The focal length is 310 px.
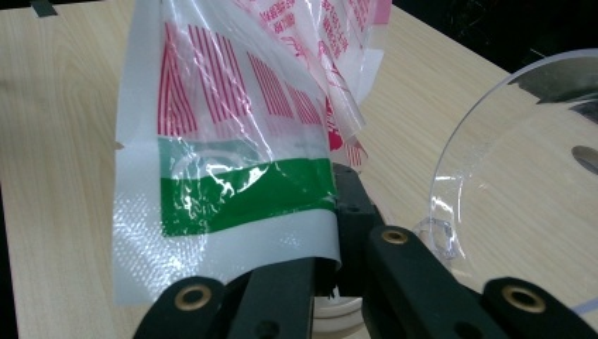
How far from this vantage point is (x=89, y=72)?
1.077 ft

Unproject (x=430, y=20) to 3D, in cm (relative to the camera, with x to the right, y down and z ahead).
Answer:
(62.9, -70.5, 144.6)

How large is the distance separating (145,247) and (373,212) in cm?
6.1

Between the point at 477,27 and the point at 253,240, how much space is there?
2072 mm

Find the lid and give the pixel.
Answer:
(508, 154)

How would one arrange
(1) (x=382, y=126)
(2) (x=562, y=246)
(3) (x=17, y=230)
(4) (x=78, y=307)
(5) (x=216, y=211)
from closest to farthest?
(5) (x=216, y=211)
(4) (x=78, y=307)
(3) (x=17, y=230)
(2) (x=562, y=246)
(1) (x=382, y=126)

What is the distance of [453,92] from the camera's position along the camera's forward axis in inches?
15.66

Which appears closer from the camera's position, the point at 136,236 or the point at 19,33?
the point at 136,236

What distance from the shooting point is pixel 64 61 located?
1.101 feet

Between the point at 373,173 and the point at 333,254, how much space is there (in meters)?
0.219

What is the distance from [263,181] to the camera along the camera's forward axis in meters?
0.083

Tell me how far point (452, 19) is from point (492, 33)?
24.3cm

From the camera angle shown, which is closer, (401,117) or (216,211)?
(216,211)

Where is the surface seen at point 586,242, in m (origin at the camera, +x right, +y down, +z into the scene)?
(0.248, 0.063, 0.263)

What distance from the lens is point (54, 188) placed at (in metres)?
0.234

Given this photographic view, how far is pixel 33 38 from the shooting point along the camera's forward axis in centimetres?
35.5

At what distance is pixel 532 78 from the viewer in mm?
103

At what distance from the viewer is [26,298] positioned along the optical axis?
0.605ft
